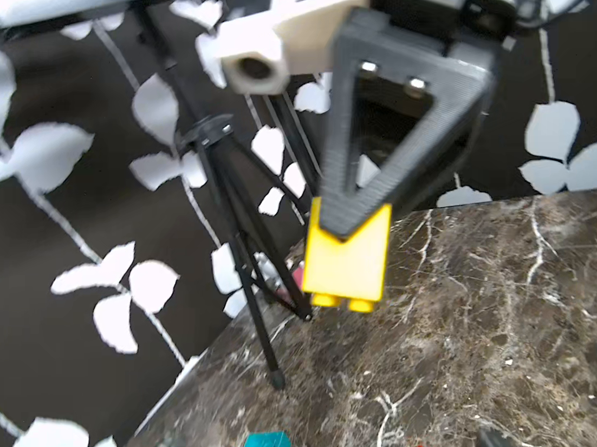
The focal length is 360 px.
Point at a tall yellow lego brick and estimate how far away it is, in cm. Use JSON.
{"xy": [345, 266], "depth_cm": 14.9}
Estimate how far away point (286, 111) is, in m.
0.818
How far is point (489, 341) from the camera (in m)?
0.407
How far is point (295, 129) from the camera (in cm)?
83.9
